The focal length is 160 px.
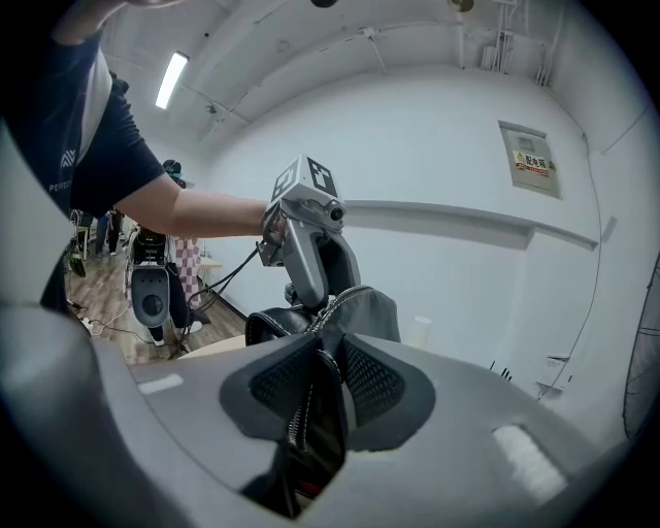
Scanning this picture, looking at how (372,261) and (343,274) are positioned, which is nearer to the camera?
(343,274)

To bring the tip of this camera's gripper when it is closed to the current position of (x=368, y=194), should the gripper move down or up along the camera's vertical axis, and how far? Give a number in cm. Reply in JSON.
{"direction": "up", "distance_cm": 48.3}

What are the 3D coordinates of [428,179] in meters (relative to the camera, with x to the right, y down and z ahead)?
(0.579, -0.474, 0.776)

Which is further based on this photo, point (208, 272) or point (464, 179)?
point (208, 272)

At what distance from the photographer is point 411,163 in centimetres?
81.9

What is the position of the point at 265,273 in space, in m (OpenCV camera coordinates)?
(-0.710, 0.152, 1.620)

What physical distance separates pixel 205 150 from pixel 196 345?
371.4 cm

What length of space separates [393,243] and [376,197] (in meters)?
0.323

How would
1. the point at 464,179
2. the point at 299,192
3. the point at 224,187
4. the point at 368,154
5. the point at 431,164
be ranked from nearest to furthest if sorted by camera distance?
the point at 299,192, the point at 464,179, the point at 431,164, the point at 368,154, the point at 224,187

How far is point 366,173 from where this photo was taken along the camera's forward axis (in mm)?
968

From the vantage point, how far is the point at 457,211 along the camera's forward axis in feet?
2.449

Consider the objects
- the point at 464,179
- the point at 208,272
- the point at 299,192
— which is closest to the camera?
the point at 299,192

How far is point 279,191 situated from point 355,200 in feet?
2.985

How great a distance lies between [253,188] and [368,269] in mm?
1580

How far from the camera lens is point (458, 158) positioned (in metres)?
0.676

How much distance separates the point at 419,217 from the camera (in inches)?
35.82

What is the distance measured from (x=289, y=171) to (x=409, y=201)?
2.836ft

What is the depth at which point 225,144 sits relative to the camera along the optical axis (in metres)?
2.295

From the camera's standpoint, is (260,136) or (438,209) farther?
(260,136)

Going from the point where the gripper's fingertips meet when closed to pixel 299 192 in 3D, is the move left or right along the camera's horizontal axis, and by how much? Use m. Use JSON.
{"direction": "left", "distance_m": 0.031}

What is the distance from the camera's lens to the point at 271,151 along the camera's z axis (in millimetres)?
1493

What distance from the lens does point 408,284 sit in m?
0.942

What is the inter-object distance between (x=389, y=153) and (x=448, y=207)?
521 millimetres

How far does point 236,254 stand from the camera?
189.5cm

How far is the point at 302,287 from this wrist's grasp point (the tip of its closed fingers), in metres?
0.052

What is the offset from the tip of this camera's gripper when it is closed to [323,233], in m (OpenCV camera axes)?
(-0.003, -0.088, 0.097)

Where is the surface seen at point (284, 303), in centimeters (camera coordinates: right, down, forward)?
(-46.2, 43.4, 147.6)
